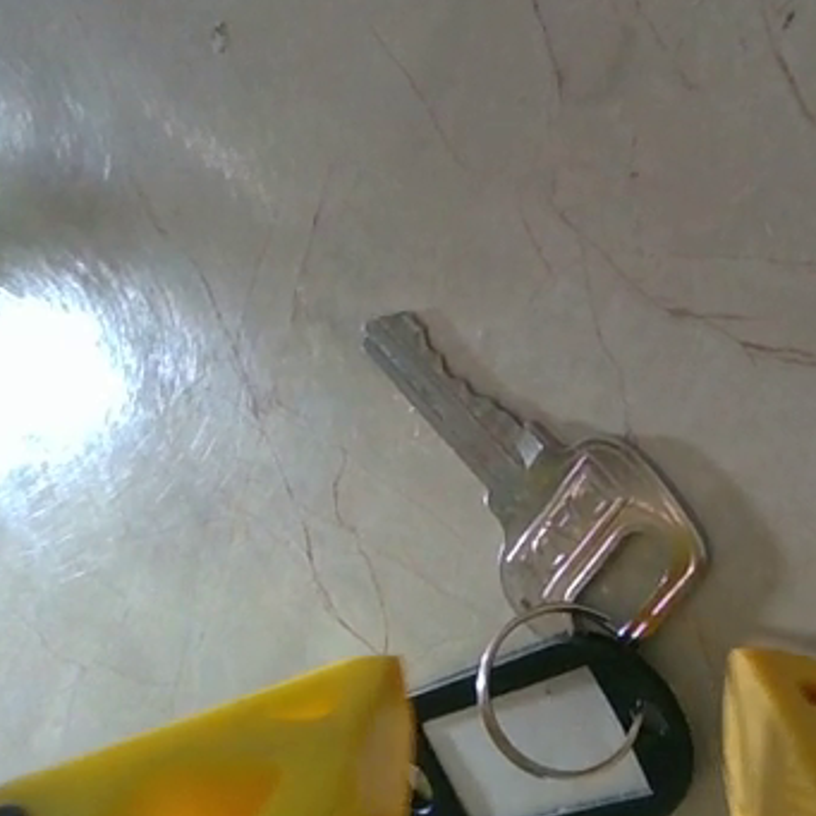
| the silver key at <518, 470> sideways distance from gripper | left by 0.005 metres |
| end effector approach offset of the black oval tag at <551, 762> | 0.010 metres |
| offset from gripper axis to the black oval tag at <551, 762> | left by 0.002 metres / down by 0.019 metres |
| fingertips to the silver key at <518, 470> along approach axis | 0.025 metres |
